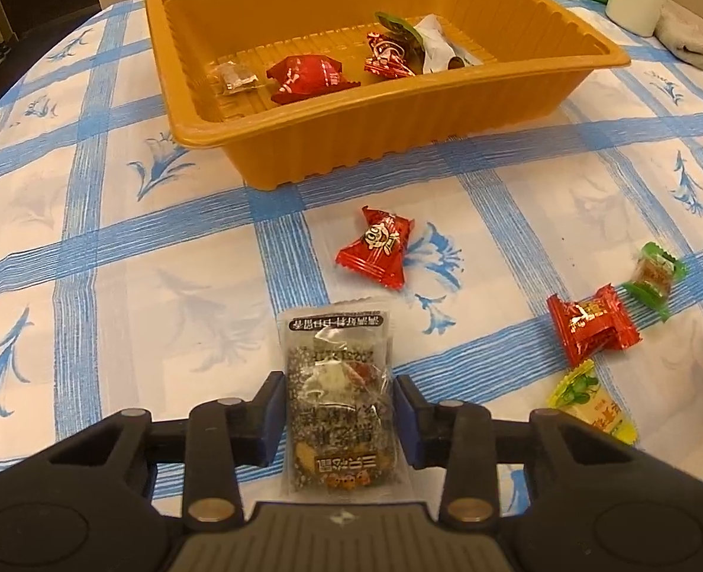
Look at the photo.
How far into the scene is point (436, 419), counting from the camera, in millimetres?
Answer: 100 mm from the camera.
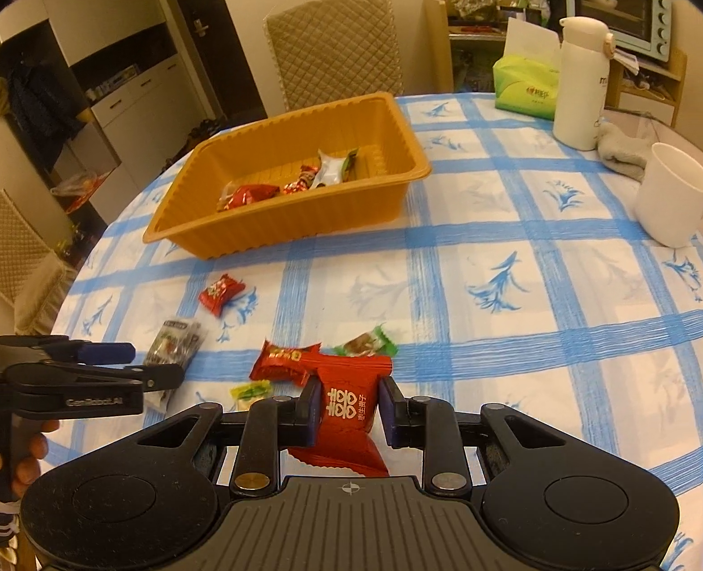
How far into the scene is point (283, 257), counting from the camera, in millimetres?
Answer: 318 mm from the camera.
